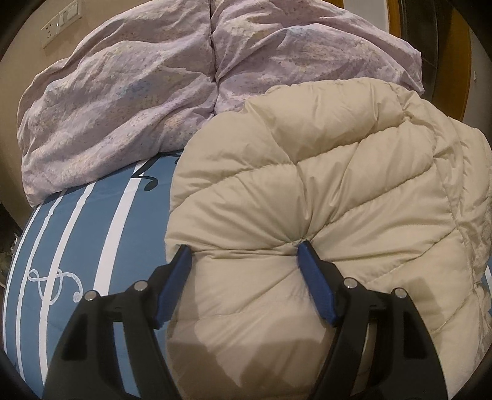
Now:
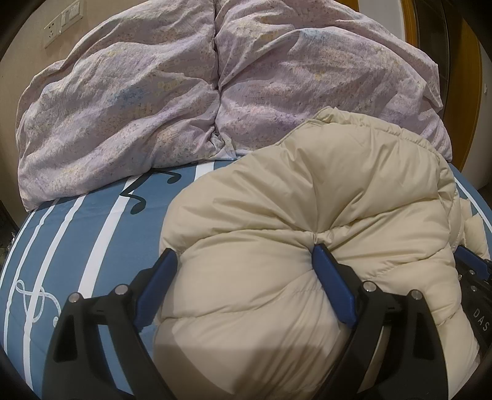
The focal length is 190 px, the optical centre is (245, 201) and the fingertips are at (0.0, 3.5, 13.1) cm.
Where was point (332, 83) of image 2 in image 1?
[316, 73]
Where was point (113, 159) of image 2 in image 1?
[124, 145]
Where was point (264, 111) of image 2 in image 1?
[257, 98]
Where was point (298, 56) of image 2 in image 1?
[286, 51]
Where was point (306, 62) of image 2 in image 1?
[292, 56]
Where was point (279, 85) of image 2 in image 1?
[269, 76]
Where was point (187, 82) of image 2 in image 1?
[188, 75]
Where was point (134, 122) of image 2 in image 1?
[142, 112]
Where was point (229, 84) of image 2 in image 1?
[226, 76]
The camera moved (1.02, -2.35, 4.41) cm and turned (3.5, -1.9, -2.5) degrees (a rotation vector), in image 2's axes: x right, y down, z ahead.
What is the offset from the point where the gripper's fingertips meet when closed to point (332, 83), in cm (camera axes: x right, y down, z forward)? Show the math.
Match in image 1: (316, 73)
Lens distortion: too large to triangulate
Estimated depth ≈ 21.4 cm
Right of the camera ≈ 12.7 cm
Down from the camera ≈ -17.0 cm
From the fingertips = (right, down, depth) - fingertips = (12.7, -17.0, 21.4) - (0.0, 3.5, 13.1) = (12.7, -20.5, 8.3) cm
Would the fingertips close on that exact spot? no
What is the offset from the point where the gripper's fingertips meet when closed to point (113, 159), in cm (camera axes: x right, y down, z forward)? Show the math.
Match in image 1: (124, 145)
Lens distortion: too large to triangulate
Estimated depth ≈ 24.9 cm
Right of the camera ≈ -21.4 cm
Down from the camera ≈ -6.8 cm
From the fingertips = (right, down, depth) - fingertips = (-21.4, -6.8, 24.9) - (0.0, 3.5, 13.1) = (-21.4, -10.3, 11.8) cm
Would the fingertips close on that exact spot? no
